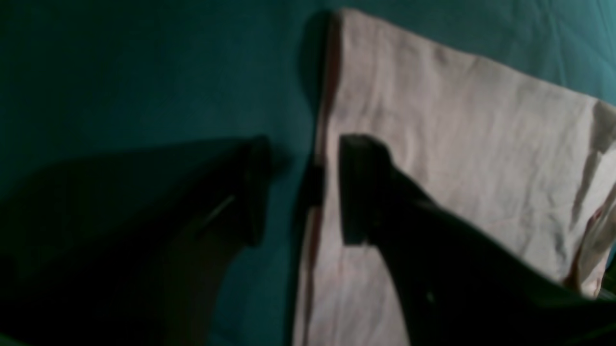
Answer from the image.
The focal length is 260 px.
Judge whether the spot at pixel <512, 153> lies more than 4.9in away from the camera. yes
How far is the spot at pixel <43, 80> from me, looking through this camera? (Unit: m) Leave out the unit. 0.081
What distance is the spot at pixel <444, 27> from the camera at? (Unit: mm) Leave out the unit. 144
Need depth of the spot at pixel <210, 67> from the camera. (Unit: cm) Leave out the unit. 10.0
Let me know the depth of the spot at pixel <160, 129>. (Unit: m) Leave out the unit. 0.099
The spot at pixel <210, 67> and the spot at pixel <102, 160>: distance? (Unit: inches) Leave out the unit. 2.0
